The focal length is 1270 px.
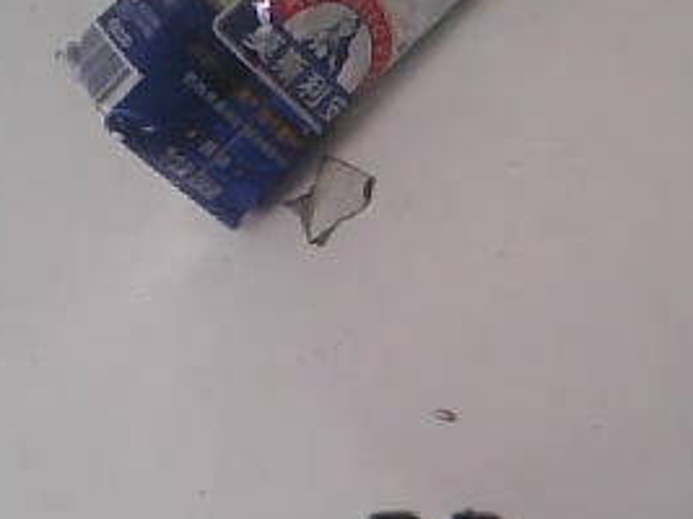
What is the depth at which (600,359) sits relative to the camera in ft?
0.75

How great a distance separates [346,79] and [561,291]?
74mm

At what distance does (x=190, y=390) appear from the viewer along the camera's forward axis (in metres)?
0.28

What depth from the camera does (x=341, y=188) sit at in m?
0.29

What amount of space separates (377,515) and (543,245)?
0.06 meters

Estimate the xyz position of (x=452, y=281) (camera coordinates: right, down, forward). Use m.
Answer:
(0.022, 0.004, 0.257)

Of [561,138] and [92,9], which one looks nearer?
[561,138]

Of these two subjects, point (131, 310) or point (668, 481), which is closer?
point (668, 481)

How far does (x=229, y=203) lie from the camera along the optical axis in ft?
0.94

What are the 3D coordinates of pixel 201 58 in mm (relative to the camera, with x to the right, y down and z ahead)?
(-30, -42, 266)

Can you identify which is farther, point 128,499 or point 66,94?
point 66,94

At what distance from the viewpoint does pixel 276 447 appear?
0.26 m

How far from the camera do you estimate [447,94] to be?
0.28 m

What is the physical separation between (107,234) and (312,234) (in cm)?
6.6

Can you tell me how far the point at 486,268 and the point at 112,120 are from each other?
3.28 inches

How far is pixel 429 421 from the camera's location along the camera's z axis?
9.58 inches

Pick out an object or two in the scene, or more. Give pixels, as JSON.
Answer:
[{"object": "small clear scrap", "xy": [336, 195]}]

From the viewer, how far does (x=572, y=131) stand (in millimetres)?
259
